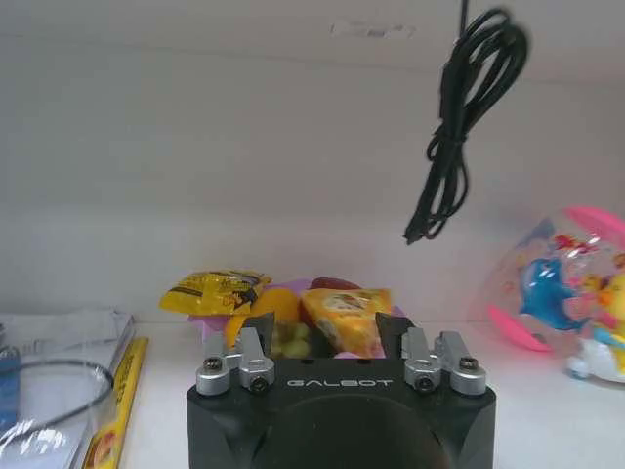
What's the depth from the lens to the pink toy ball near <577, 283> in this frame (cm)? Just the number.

39.7

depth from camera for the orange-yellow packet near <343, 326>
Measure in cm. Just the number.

32.5

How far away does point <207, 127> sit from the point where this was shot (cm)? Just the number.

44.1

